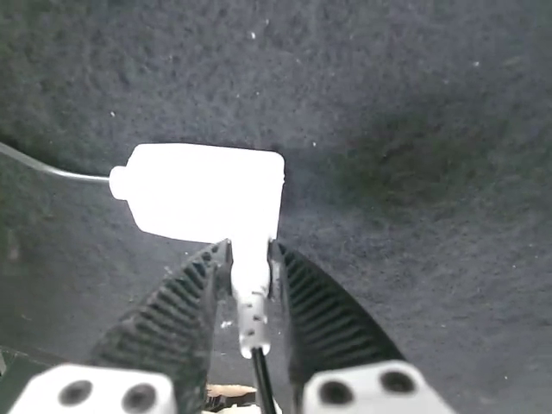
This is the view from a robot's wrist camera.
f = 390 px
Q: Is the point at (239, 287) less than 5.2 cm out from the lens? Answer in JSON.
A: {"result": false}
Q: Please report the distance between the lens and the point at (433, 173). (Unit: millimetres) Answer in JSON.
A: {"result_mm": 127}
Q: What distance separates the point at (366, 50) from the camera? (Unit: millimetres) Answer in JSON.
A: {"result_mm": 104}
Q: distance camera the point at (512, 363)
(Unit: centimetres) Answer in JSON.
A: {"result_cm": 19.4}
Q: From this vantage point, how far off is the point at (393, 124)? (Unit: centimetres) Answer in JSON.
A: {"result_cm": 11.7}
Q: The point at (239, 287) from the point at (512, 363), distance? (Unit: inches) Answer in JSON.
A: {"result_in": 6.3}
